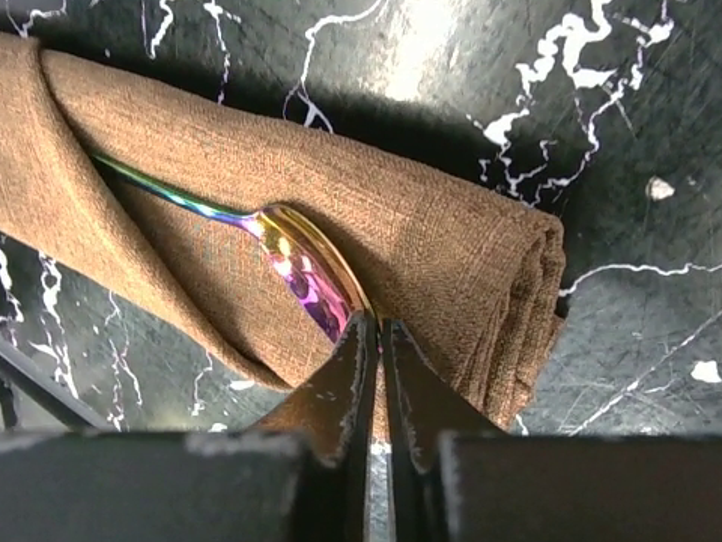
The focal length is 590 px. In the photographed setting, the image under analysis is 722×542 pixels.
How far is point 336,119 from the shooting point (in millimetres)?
153

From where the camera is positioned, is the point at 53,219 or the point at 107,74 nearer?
the point at 107,74

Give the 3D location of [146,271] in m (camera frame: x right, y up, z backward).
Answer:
(-0.065, 0.000, -0.182)

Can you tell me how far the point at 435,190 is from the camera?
0.410ft

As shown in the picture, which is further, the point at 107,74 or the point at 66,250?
the point at 66,250

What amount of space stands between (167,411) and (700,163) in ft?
0.856

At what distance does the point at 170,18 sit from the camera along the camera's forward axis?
163 mm

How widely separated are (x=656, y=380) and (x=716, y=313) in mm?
25

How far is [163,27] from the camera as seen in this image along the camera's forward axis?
16.6cm

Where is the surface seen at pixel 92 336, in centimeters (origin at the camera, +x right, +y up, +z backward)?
(-13.2, -3.2, -29.5)

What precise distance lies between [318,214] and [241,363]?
0.232ft

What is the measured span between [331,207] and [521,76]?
0.168 ft

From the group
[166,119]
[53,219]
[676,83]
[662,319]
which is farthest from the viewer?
[53,219]

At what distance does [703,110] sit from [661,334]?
5.5 centimetres

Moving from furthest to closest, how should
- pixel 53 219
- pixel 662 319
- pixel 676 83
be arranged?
pixel 53 219, pixel 662 319, pixel 676 83

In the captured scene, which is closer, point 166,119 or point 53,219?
point 166,119

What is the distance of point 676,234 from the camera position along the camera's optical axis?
0.124 meters

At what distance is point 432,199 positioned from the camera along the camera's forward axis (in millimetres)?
124

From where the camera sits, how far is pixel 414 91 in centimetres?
13.8

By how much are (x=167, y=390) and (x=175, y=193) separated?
147mm

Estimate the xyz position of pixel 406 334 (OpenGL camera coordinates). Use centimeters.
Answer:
(1.0, -1.3, -12.5)

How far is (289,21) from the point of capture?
0.145 meters

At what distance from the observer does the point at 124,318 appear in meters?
0.268
